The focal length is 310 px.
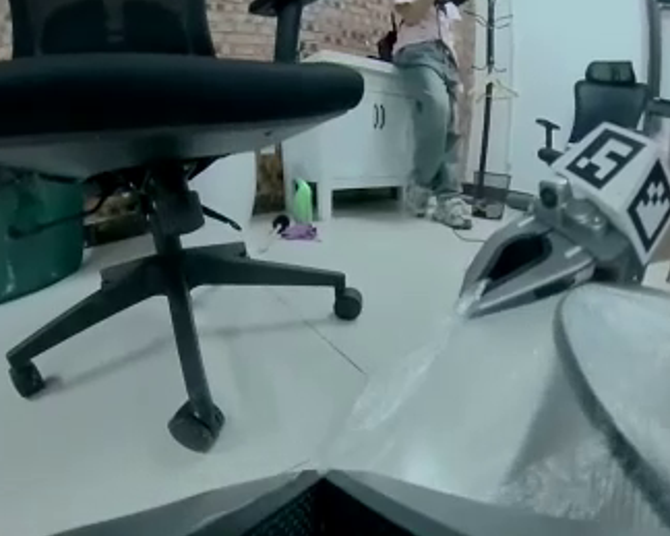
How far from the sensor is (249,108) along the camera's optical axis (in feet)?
1.018

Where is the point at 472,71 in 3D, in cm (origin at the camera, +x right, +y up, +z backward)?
(108.4, 160.6, -227.9)

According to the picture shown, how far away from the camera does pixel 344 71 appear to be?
0.412 metres

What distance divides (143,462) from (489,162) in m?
2.866

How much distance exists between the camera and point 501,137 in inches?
91.75

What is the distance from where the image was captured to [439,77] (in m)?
1.367

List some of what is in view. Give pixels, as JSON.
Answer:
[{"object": "film", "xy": [439, 371]}, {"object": "wastebasket", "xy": [662, 464]}]

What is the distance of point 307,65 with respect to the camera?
0.377 metres

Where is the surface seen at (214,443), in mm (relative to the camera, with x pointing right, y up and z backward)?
(-158, -223, -345)

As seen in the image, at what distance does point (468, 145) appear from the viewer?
8.045 ft

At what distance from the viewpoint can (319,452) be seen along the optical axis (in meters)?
0.340

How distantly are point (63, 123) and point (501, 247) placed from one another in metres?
0.382

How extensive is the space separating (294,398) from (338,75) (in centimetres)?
45.5

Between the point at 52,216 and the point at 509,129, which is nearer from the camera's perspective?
the point at 52,216

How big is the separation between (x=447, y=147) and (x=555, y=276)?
1.486 metres

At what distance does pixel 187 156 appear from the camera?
14.43 inches

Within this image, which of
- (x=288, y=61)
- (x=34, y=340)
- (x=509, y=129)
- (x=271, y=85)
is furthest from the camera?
(x=509, y=129)

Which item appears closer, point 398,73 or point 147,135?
point 147,135
